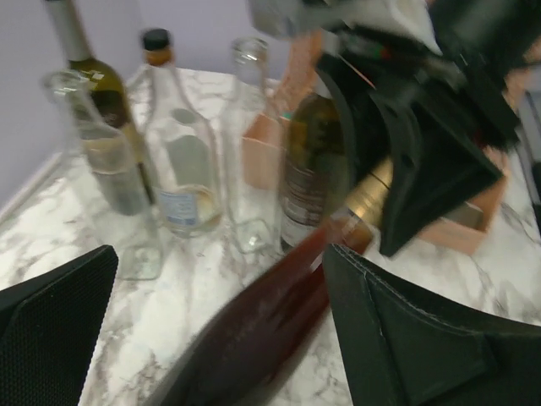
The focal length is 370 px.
how far the wine bottle at (107,86) from gripper fingers
A) 7 inches
B) 22 inches
C) 4 inches
D) 12 inches
D

Can you confirm the gold cap lies to the right of the end effector?
A) No
B) Yes
B

how far do I still have to push forward to be even with the gold cap
A) 3 inches
B) 1 inch
A

